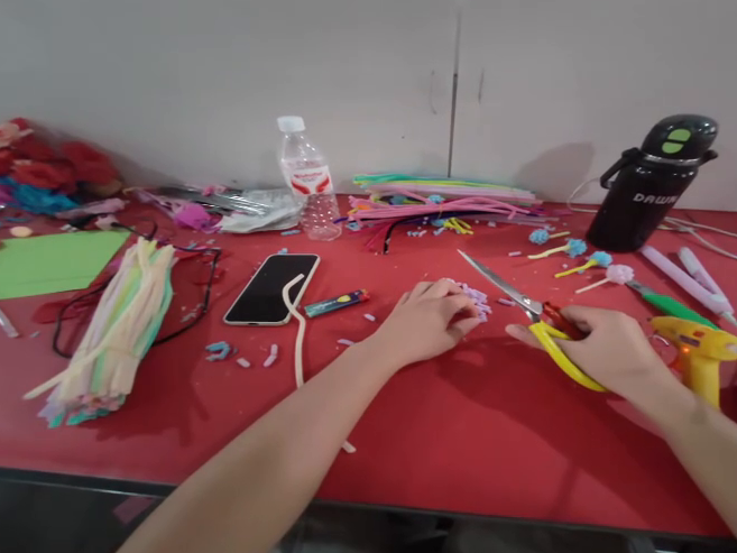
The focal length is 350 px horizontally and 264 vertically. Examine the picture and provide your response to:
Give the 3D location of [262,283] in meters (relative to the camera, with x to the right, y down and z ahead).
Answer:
(-0.133, 0.013, 0.482)

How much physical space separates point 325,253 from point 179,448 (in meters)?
0.345

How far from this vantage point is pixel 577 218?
1.850ft

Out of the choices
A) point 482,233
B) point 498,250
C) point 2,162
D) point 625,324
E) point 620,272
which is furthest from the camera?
point 2,162

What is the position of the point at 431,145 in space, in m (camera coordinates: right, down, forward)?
(0.109, -0.291, 0.572)

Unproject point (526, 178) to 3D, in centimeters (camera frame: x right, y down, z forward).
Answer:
(27.5, -22.5, 56.7)

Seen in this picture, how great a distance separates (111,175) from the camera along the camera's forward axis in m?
0.724

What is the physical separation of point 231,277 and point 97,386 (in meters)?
0.226

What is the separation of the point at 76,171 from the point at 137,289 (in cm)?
43.2

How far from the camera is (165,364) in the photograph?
40.7 cm

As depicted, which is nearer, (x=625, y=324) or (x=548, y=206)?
(x=625, y=324)

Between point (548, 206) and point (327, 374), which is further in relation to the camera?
point (548, 206)

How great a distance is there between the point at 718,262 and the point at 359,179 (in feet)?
1.932

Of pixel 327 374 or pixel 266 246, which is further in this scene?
pixel 266 246

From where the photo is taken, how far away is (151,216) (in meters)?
0.700

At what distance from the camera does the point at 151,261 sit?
511 millimetres

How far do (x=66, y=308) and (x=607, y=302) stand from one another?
2.230 feet

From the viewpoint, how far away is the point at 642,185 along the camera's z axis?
0.399m

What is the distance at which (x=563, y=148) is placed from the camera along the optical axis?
51.0cm

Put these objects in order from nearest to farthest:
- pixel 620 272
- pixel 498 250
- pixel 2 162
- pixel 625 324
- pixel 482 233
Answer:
pixel 625 324
pixel 620 272
pixel 498 250
pixel 482 233
pixel 2 162

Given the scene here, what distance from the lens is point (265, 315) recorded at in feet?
1.436

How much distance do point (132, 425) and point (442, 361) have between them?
11.51 inches

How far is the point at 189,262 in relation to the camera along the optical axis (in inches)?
22.18
